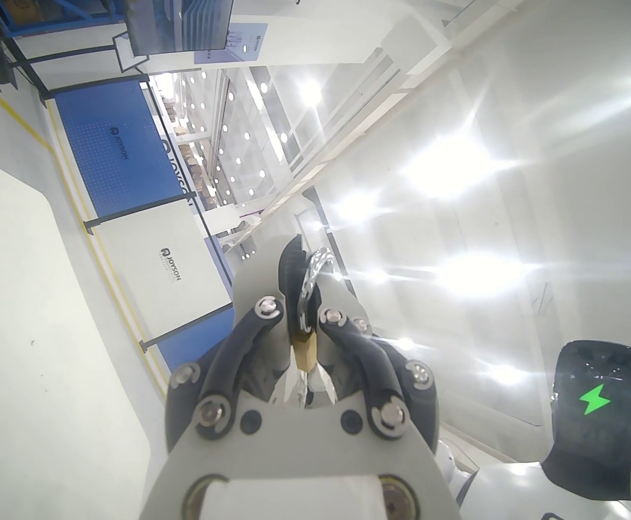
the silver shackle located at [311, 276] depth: 0.11 metres.
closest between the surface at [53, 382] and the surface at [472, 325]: The surface at [53, 382].
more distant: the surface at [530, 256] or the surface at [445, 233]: The surface at [445, 233].
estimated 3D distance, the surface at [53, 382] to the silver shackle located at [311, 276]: 0.42 metres.
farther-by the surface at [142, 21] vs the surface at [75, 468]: 1.32 metres.
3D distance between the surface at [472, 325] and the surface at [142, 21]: 5.89 metres.
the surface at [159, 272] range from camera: 2.60 metres.
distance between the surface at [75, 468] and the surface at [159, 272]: 2.71 metres.
